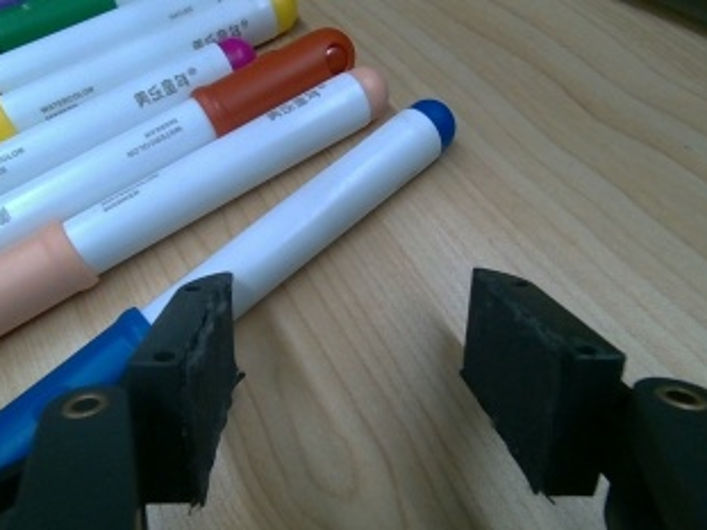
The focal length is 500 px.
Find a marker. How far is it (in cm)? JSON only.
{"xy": [317, 58], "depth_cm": 13.3}
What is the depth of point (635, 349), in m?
0.108
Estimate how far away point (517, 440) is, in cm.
7.5
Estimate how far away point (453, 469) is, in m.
0.099
